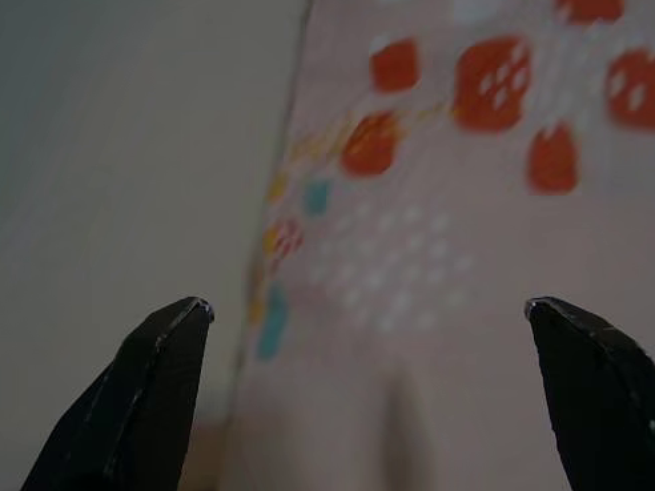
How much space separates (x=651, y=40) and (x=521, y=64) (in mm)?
51

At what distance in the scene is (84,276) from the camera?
41.7 centimetres

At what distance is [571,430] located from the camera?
0.09 metres

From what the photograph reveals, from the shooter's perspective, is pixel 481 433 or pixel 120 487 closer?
pixel 120 487

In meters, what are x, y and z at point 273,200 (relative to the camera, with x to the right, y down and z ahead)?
(-0.028, -0.023, 0.282)

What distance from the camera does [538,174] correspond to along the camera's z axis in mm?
218

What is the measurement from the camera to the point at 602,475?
0.262 feet

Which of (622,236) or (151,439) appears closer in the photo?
(151,439)

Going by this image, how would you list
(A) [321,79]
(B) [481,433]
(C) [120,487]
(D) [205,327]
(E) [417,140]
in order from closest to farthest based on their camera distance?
(C) [120,487] → (D) [205,327] → (B) [481,433] → (E) [417,140] → (A) [321,79]

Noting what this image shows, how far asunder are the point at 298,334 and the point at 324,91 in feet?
0.42

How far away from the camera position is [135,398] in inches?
2.92

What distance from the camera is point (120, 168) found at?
450 millimetres

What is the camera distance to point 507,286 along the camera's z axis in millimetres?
211

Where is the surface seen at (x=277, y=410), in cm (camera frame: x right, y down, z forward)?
(-2.2, 7.2, 23.6)

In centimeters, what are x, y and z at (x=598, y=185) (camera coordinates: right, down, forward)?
(10.6, -2.3, 21.1)

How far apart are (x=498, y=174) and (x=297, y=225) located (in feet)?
0.32

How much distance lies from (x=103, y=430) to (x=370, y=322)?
0.16 m

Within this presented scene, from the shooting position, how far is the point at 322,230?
9.91 inches

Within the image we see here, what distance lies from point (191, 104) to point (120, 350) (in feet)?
1.34

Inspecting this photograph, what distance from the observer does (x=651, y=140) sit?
211 mm

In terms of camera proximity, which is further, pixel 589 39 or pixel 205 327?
pixel 589 39

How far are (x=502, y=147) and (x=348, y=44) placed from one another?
0.11 m

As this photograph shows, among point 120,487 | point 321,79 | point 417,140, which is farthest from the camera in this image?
point 321,79
